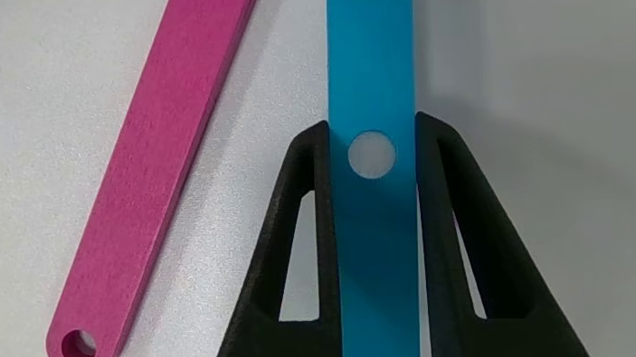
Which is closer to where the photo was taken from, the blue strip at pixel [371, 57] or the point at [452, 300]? point at [452, 300]
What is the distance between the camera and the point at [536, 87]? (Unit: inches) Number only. 5.4
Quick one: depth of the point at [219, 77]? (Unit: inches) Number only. 5.5
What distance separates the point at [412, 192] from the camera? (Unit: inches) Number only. 5.0
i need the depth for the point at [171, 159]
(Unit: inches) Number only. 5.5
